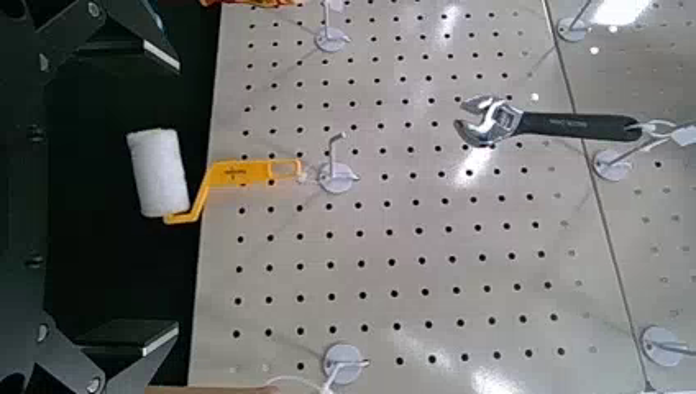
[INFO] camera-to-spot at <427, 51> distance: 41.0 centimeters
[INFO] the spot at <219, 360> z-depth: 31.2 centimeters
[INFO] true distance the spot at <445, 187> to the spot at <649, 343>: 22.4 centimeters
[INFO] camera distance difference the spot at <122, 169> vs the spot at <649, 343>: 6.9 centimeters
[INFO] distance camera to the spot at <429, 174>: 36.3 centimeters
